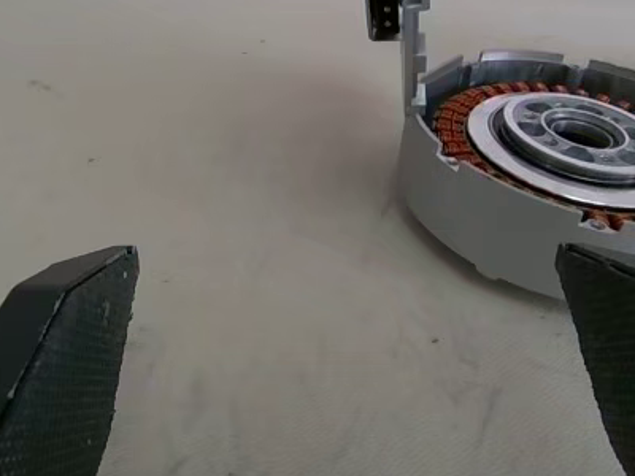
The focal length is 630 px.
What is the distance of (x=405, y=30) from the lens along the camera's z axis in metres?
0.14

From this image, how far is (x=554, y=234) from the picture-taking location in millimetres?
139

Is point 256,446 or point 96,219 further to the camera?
point 96,219

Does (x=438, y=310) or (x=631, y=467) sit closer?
(x=631, y=467)

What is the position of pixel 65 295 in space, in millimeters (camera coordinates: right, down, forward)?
(-30, 7, 74)

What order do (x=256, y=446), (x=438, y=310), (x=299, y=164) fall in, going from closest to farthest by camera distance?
1. (x=256, y=446)
2. (x=438, y=310)
3. (x=299, y=164)

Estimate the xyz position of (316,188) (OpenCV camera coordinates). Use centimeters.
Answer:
(0.0, -1.5, 18.3)

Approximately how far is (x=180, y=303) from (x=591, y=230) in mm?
92

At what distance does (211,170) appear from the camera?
18.4cm

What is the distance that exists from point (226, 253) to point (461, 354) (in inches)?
2.42

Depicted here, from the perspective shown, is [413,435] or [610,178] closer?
[413,435]

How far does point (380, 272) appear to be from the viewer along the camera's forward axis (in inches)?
6.27

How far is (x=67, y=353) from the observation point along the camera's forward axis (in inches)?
2.85

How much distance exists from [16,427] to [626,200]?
5.51 inches

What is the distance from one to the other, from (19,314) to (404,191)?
12.3 cm

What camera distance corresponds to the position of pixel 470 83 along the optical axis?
0.633 ft

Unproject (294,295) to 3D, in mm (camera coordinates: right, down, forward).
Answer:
(-5, 14, 149)

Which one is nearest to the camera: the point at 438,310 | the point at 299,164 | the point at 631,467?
the point at 631,467

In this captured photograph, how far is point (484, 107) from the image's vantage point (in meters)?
0.18

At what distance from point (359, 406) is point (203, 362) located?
0.03 m

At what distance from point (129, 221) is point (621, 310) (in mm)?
120

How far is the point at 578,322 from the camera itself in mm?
98

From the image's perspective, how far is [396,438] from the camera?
4.79 inches
